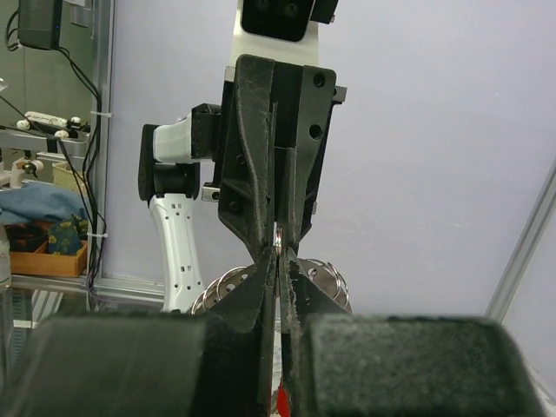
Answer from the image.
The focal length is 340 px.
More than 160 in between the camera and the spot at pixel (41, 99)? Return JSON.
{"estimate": false}

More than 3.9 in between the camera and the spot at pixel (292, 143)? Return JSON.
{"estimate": true}

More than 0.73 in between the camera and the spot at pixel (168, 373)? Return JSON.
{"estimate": true}

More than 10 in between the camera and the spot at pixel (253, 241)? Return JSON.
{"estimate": false}

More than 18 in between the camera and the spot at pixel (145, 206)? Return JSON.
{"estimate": true}

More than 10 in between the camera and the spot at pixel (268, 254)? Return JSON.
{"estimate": false}

